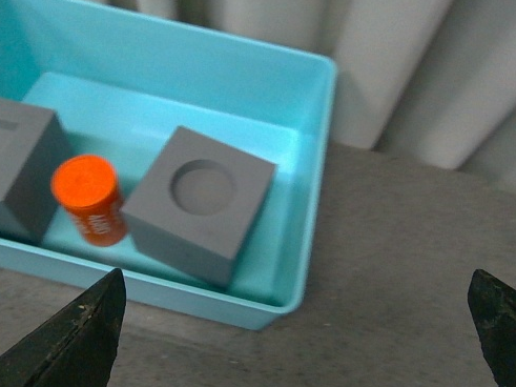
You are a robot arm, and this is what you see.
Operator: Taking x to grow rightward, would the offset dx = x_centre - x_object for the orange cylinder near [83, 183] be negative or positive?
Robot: positive
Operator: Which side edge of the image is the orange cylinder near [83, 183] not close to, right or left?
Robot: right
